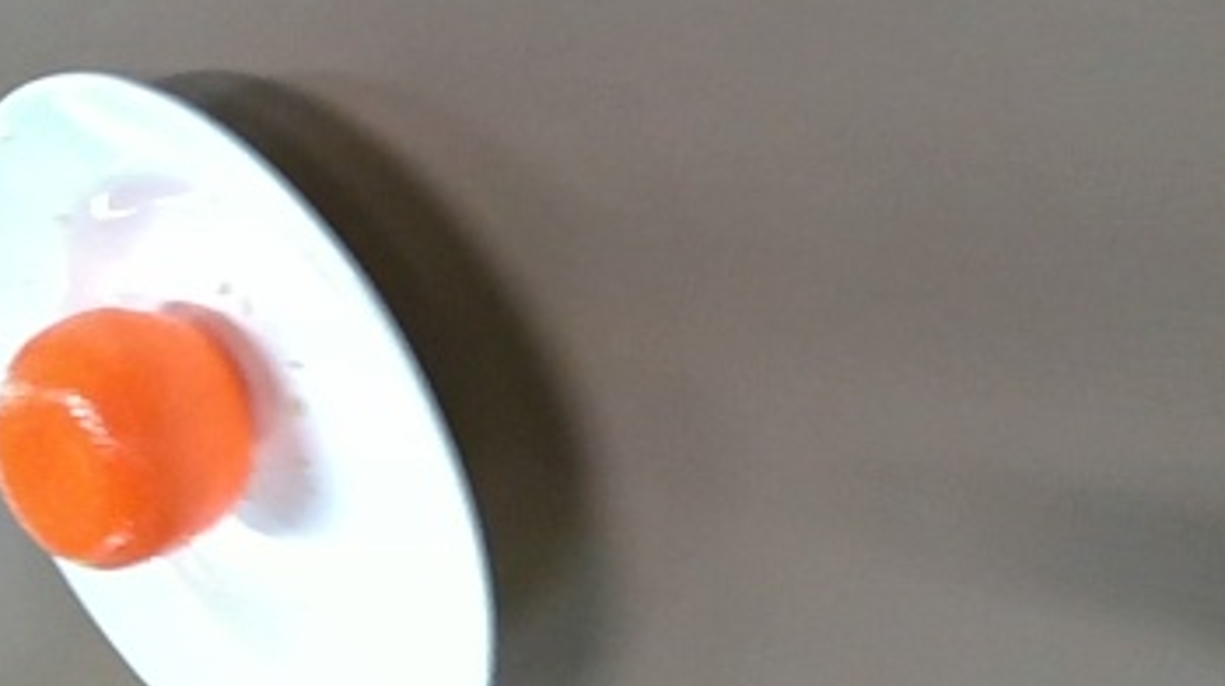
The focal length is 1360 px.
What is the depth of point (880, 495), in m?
0.259
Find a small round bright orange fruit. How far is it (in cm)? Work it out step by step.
Location: (117, 418)
Edge pixels: (70, 316), (170, 548)
Size in pixels = √((170 - 70)² + (548 - 316)²) = 253 px
True size ≈ 6.8 cm
Depth = focal length · true size / size in pixels = 1360 · 6.8 / 253 = 36.6 cm
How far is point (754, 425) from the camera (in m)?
0.274
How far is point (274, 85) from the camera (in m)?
0.334
